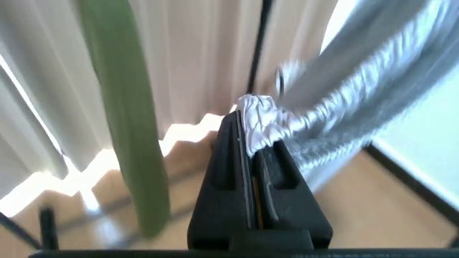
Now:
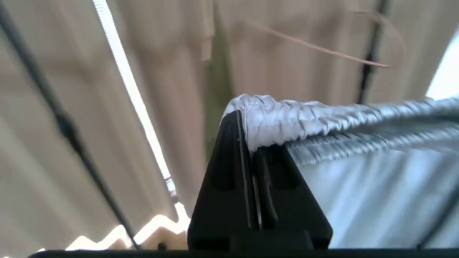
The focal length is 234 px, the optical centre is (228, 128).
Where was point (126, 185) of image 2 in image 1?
out of view
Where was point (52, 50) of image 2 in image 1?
out of view
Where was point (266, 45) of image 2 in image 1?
out of view
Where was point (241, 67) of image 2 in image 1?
out of view
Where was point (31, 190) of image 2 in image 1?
out of view
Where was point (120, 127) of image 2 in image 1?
out of view
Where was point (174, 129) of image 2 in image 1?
[45, 63]
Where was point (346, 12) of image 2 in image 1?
out of view
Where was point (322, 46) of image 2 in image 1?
out of view
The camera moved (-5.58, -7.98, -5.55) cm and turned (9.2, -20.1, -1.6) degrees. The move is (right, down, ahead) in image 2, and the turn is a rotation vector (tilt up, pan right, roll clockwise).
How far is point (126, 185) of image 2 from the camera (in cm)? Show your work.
Match in image 1: out of view, so can't triangulate
Depth ≈ 97.4 cm
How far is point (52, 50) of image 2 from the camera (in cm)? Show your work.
Match in image 1: out of view, so can't triangulate
Depth ≈ 63.3 cm
